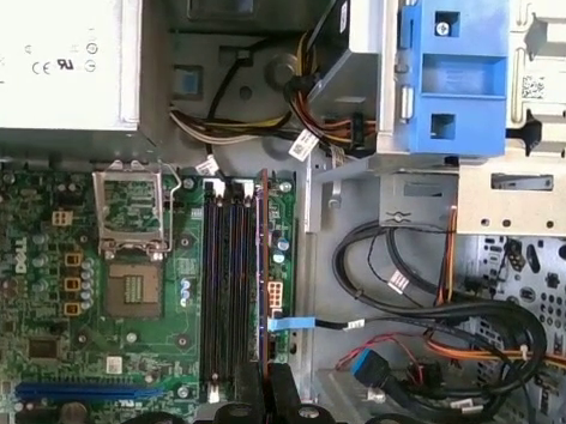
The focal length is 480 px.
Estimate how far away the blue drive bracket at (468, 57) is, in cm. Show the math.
Real span ≈ 4.5 cm
Endpoints: (401, 56), (507, 59)
Span in the image = √((507 - 401)² + (59 - 56)²) = 106 px
Depth = focal length × real span / span in the image = 480 × 4.5 / 106 = 20.4 cm
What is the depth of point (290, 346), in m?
0.37
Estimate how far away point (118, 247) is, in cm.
34.8
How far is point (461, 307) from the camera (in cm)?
32.5
